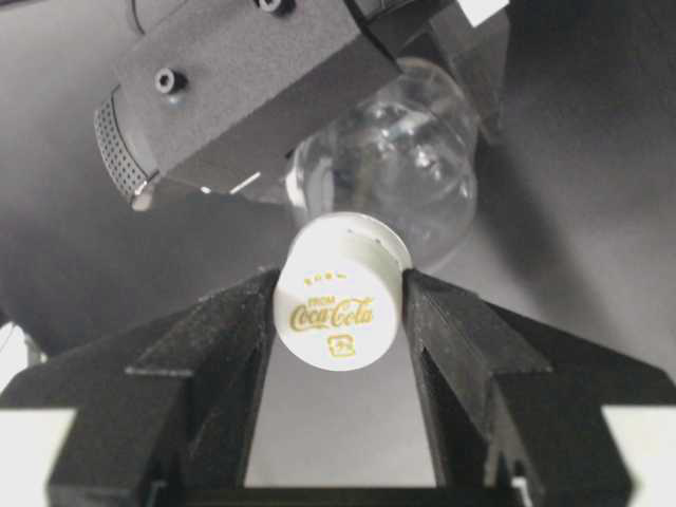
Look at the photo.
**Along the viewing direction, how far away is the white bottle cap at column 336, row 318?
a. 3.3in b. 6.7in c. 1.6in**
b.

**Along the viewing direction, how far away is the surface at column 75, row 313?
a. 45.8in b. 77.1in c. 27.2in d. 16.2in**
d.

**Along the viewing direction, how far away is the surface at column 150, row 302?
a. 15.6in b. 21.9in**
a.

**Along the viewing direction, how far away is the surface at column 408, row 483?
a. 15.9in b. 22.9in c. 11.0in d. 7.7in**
a.

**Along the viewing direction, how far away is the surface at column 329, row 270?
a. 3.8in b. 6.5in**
b.

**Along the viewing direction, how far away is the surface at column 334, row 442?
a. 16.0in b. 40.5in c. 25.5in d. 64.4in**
a.

